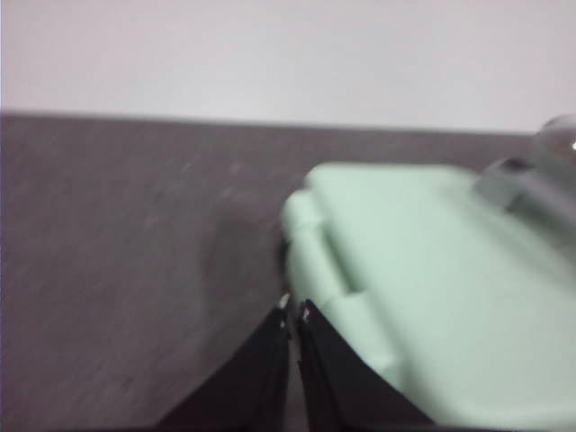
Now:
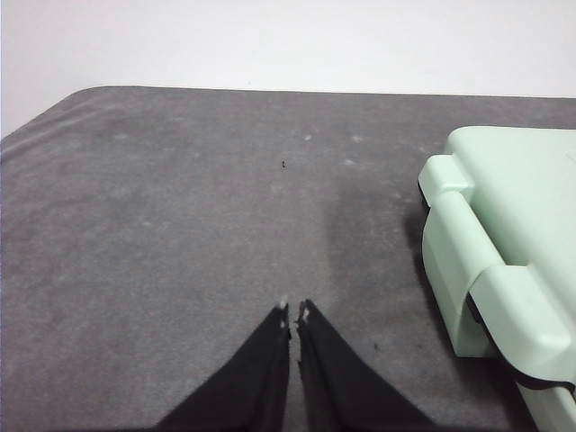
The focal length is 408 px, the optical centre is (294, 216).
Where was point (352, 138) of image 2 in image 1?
[230, 168]
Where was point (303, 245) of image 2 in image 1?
[177, 280]
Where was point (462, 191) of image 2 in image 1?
[316, 226]
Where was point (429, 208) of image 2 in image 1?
[287, 243]
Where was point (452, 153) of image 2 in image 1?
[311, 189]
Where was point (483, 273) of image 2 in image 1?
[329, 301]
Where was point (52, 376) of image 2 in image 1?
out of view
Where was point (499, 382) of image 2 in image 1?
hidden
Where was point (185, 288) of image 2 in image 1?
[44, 339]
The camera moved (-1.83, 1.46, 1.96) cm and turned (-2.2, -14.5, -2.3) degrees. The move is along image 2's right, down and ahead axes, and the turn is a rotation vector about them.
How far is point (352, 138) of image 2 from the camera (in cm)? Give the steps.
Match in image 1: (230, 168)
Lens distortion: small
Corrected for the turn = (230, 168) rotated by (2.2, 14.5, 2.3) degrees = (336, 152)
Disparity in x = 336 − 352 = -16 px
Pixels from centre = 336 − 294 = 42 px
Depth = (focal length × move right − pixels from centre × move ahead) / disparity = (408 × (-1.83) − 42 × 1.96) / (-16) = (-746.64 − 82.32) / (-16) = -828.96 / (-16) = 51.8 cm
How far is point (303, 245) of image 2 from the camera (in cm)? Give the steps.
Match in image 1: (177, 280)
Lens distortion: small
Corrected for the turn = (177, 280) rotated by (2.2, 14.5, 2.3) degrees = (282, 259)
Disparity in x = 282 − 303 = -21 px
Pixels from centre = 282 − 294 = -12 px
Depth = (focal length × move right − pixels from centre × move ahead) / disparity = (408 × (-1.83) − (-12) × 1.96) / (-21) = (-746.64 − (-23.52)) / (-21) = -723.12 / (-21) = 34.4 cm
